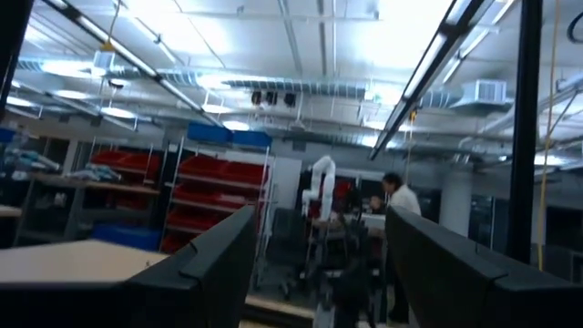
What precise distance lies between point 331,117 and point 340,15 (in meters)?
2.00

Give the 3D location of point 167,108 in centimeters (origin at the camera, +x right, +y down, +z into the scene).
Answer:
(-224.4, -101.7, 520.1)

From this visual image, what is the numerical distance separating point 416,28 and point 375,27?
410mm

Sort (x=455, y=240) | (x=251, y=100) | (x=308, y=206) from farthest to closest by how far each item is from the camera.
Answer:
1. (x=251, y=100)
2. (x=308, y=206)
3. (x=455, y=240)

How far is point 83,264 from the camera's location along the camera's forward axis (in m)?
0.96

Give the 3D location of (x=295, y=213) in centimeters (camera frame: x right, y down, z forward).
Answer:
(2.2, 58.7, 366.3)

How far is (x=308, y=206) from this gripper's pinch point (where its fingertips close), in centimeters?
276.2

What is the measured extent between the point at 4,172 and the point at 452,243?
4428 millimetres

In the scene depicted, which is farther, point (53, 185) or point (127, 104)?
point (127, 104)

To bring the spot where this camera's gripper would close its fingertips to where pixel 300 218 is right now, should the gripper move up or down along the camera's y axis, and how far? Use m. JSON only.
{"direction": "down", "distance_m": 0.621}

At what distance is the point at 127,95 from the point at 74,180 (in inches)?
100.63

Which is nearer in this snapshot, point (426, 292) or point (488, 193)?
point (426, 292)

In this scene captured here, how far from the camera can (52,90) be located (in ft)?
16.14

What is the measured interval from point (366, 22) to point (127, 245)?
3.42m

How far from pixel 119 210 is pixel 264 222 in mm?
1719

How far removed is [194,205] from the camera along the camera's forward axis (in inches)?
140.70

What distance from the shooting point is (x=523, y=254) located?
0.66m

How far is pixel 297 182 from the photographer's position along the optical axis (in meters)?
4.37

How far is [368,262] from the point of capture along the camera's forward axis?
567mm

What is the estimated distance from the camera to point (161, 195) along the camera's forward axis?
12.398 ft

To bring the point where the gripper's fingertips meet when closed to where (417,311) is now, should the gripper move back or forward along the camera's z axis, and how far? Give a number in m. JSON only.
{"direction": "back", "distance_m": 0.026}

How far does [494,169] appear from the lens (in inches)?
205.50

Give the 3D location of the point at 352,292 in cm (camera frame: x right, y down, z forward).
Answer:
(14.5, 31.0, 71.8)

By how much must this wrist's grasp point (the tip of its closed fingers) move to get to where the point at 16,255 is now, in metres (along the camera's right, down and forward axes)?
(-0.912, 0.272, 0.841)

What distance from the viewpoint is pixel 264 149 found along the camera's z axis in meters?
3.98

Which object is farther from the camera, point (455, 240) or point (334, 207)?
point (334, 207)

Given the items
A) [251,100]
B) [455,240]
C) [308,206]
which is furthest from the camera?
[251,100]
